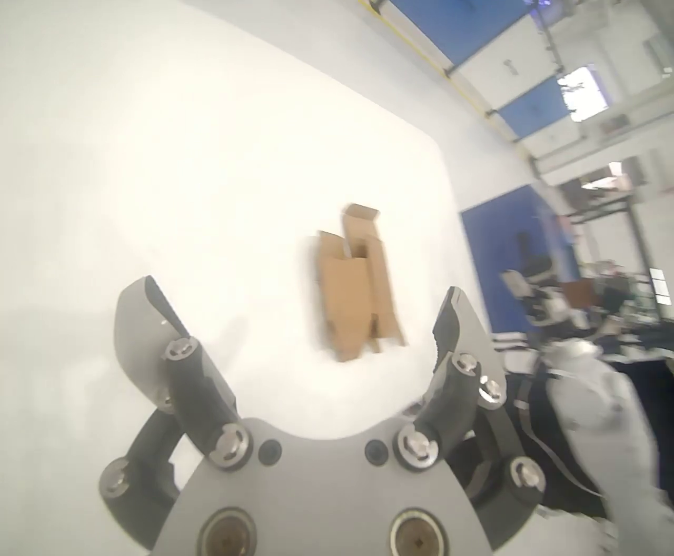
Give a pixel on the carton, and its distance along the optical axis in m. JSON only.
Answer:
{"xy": [356, 295], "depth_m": 0.333}

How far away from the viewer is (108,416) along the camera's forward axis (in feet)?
0.590

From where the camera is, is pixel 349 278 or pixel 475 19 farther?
pixel 475 19

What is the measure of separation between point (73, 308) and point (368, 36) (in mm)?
3008

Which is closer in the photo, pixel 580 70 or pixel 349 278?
pixel 349 278

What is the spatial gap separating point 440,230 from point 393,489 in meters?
0.619

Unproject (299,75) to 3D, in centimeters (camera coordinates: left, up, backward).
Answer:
(4.7, 33.8, -40.7)

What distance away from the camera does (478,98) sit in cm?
353.0

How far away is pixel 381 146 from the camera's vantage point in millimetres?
513

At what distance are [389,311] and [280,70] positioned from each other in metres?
0.412

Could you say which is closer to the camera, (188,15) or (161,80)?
(161,80)

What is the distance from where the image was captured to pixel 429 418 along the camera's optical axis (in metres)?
0.067

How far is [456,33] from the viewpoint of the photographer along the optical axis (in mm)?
2640

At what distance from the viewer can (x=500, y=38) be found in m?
2.701

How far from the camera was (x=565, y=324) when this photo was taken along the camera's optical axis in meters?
0.380

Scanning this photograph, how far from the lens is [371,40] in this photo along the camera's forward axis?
7.084 ft

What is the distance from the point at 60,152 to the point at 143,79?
4.84 inches

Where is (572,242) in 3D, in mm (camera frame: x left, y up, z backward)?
(-1023, 145, -997)
